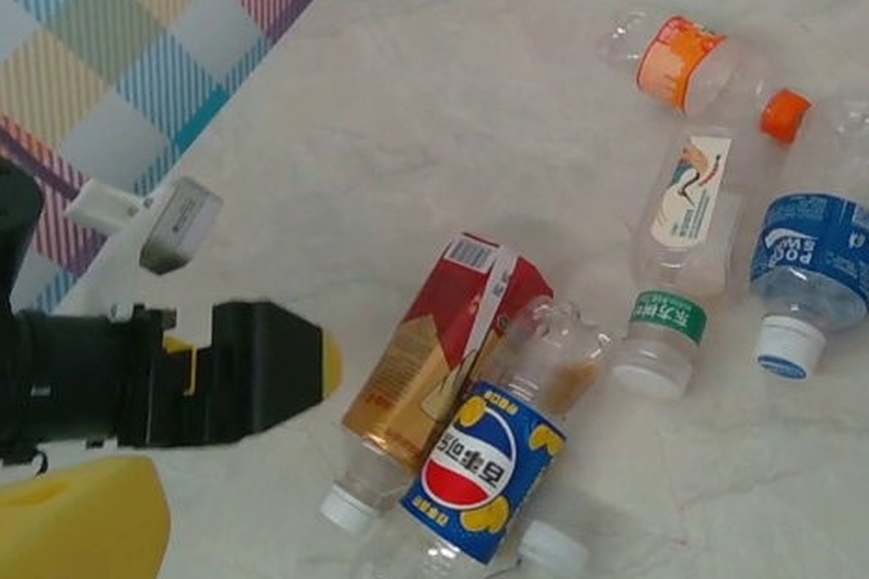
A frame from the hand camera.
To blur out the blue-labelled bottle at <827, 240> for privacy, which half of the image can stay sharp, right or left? left
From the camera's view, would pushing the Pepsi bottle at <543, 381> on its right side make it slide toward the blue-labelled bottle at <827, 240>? no
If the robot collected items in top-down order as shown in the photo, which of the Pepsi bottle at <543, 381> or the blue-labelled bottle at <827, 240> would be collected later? the Pepsi bottle
